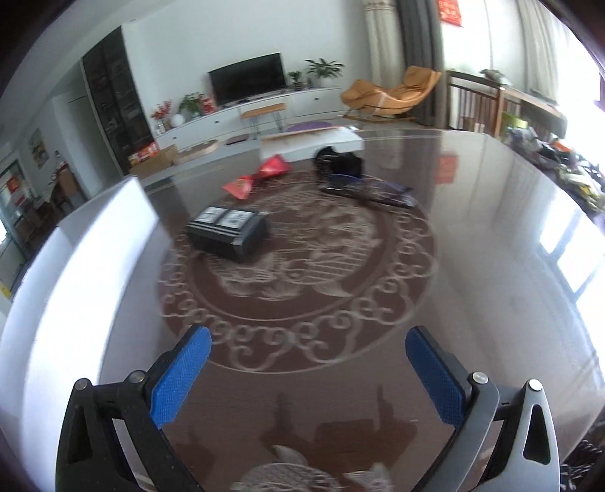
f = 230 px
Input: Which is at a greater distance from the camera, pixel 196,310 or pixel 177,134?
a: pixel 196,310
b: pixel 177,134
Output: b
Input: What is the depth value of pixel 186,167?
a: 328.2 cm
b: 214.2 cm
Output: b
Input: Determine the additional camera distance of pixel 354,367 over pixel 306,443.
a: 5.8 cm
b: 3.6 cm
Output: b
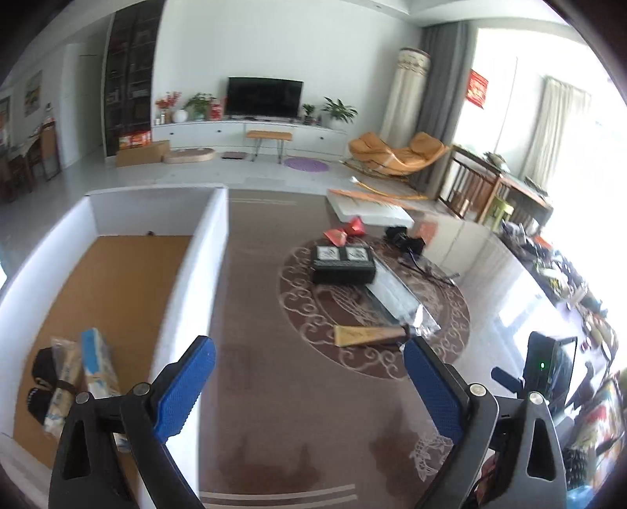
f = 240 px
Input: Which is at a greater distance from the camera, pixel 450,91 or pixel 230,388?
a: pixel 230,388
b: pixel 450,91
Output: b
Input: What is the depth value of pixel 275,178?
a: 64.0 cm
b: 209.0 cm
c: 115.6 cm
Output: b
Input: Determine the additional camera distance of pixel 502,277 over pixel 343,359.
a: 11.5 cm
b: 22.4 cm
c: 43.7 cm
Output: b
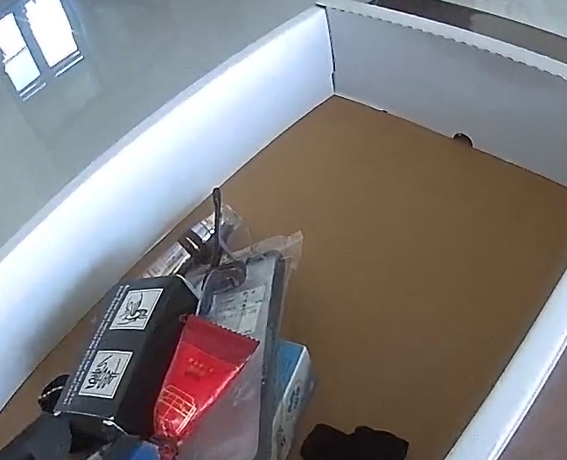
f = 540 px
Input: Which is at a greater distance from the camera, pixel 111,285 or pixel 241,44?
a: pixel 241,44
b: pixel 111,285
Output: a
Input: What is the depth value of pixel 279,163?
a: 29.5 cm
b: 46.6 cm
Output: b
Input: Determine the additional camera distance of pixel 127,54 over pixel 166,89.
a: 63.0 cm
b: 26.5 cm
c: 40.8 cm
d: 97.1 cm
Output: b
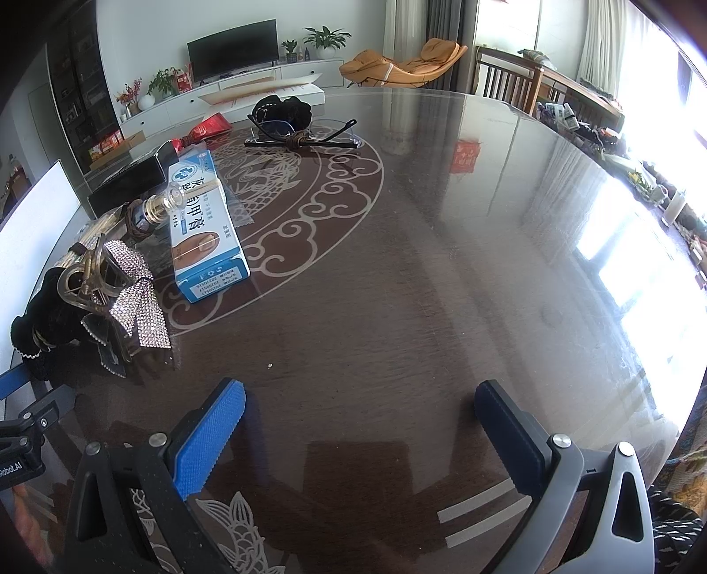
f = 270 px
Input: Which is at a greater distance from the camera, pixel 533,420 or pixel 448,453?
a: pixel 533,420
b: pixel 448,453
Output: b
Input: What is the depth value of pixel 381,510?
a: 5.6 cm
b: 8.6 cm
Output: b
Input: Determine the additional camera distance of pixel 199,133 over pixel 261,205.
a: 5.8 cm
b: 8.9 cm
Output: b
